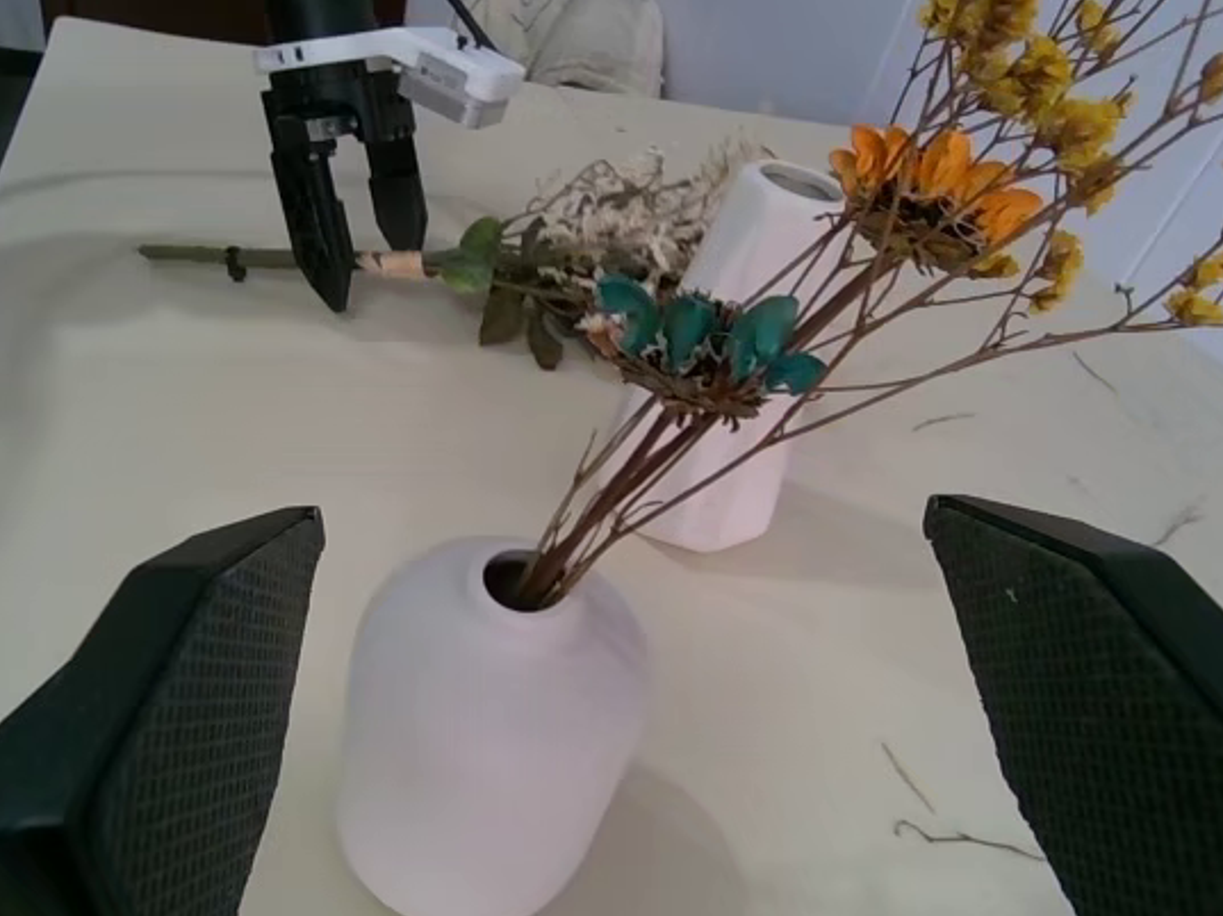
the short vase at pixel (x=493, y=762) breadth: 2.8 inches
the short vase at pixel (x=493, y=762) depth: 7.8 inches
